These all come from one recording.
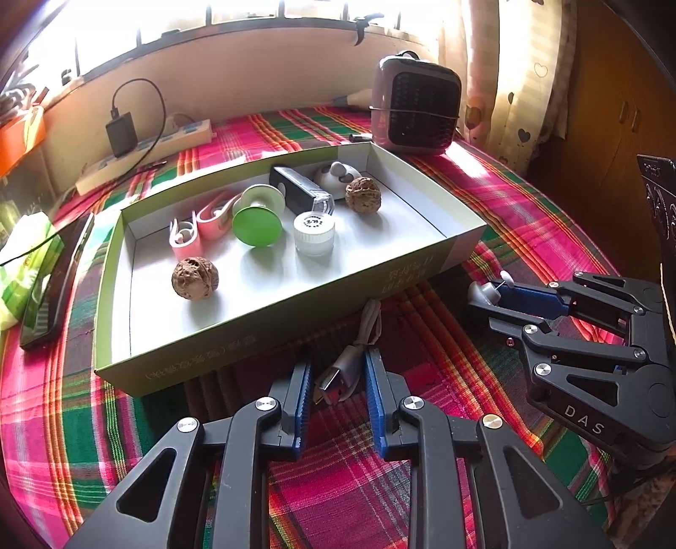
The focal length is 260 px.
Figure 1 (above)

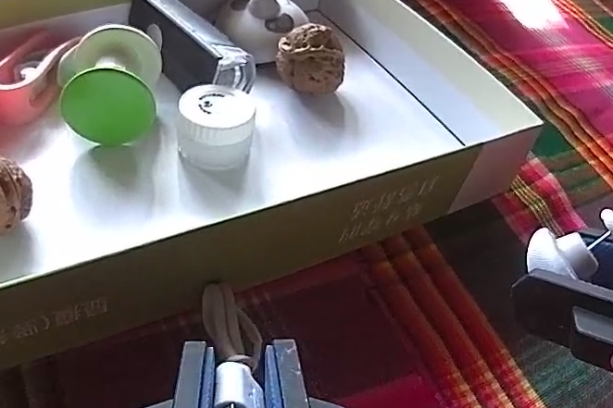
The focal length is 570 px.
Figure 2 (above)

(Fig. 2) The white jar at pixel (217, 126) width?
1.0 inches
